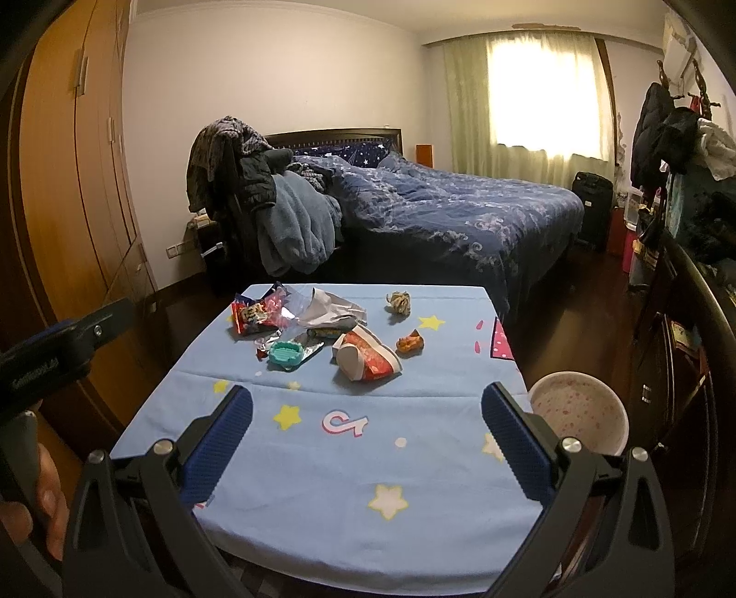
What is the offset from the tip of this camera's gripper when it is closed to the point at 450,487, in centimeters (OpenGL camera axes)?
(8.1, -14.6, -10.4)

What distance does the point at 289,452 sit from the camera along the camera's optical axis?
0.283 m

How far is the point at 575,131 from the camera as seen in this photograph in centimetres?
193.5

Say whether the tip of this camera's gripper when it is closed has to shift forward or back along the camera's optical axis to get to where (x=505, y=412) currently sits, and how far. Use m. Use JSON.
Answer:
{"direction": "back", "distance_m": 0.042}

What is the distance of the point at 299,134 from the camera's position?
2.185m

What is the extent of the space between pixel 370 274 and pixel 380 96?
2.657m

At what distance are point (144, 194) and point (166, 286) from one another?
2.569 ft

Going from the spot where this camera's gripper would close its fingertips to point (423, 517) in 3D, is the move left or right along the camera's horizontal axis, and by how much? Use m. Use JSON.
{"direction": "right", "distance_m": 0.051}

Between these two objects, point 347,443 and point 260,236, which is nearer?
point 347,443

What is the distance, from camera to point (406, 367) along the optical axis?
395 mm

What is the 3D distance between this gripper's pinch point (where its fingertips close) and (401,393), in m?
0.241

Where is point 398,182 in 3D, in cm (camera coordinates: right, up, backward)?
(13.0, 54.2, -115.4)

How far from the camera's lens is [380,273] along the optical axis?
1.059 meters

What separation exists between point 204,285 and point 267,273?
146.7 cm

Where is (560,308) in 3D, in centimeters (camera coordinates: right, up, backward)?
(108.9, -1.3, -134.5)

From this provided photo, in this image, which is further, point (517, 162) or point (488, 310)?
point (517, 162)

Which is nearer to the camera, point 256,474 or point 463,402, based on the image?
point 256,474

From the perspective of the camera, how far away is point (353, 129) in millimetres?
2487

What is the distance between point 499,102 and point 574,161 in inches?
44.18

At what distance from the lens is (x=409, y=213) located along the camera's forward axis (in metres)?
0.954

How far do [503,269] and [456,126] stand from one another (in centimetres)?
321.3

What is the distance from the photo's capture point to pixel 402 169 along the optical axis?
2385 mm

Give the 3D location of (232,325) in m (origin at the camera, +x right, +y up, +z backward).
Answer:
(-0.276, -0.040, -0.525)

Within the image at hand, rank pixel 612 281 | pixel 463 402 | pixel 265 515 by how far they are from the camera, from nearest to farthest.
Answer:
pixel 265 515 → pixel 463 402 → pixel 612 281

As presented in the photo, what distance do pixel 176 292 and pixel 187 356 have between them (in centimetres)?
195.7

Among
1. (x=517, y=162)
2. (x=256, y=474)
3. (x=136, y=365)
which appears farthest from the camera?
(x=517, y=162)

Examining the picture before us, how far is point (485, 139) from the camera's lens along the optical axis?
2.779 m
